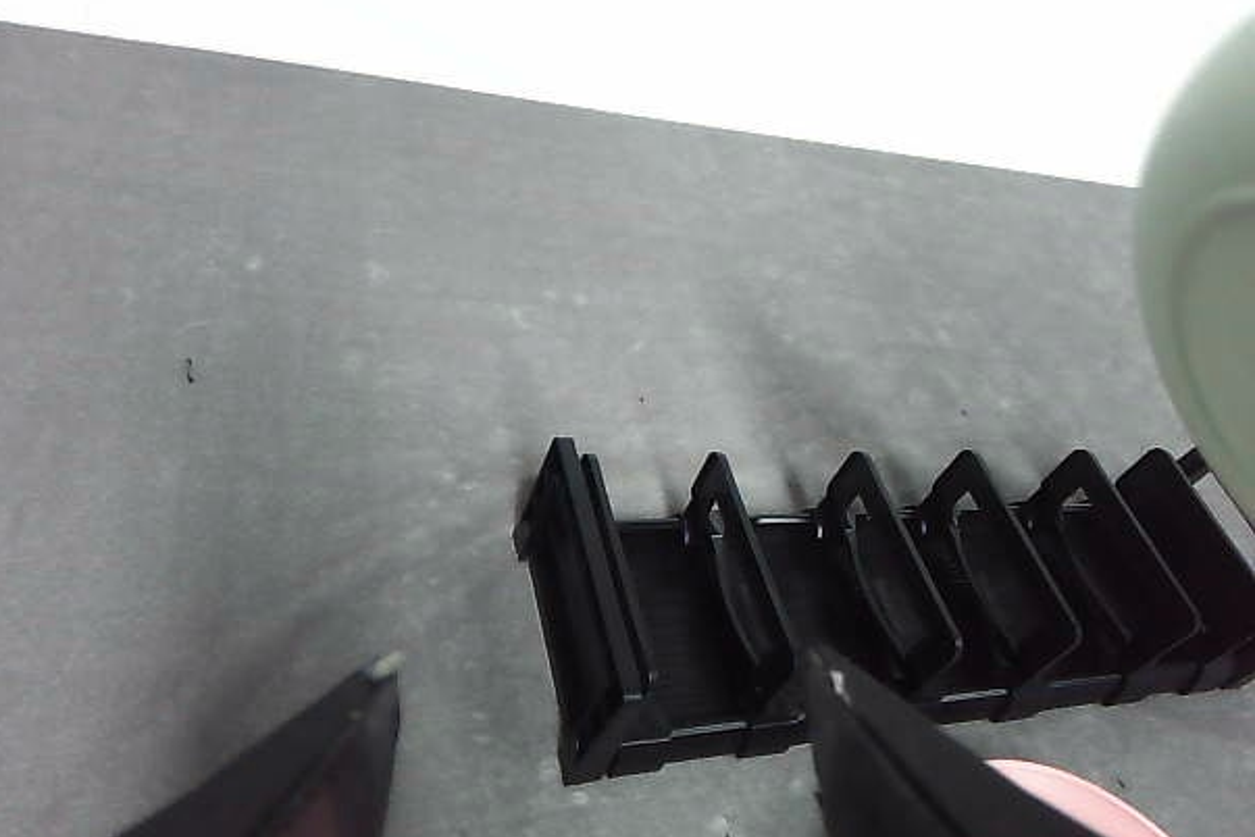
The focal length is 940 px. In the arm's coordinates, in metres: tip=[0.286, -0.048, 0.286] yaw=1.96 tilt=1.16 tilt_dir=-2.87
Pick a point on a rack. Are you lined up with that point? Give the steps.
Rack: at (858, 600)
Going straight down, the gripper lands: below the image
Error right in the image ≈ 0.188 m
Error up in the image ≈ 0.213 m
Image right, in the arm's axes = (cos(yaw), sin(yaw)) = (cos(1.96), sin(1.96)) = (-0.379, 0.925)
Image up, in the arm's axes = (-sin(yaw), cos(yaw)) = (-0.925, -0.379)
Move = error right · image right + error up · image up = 0.188 · (-0.379, 0.925) + 0.213 · (-0.925, -0.379) = (-0.268, 0.093) m
Goal = tip + move = (0.286, -0.048) + (-0.268, 0.093) = (0.018, 0.045) m
Distance to move = √((-0.268)² + 0.093²) = 0.284 m
Lined up (within 0.02 m)? 0.284 ≥ 0.02, so no
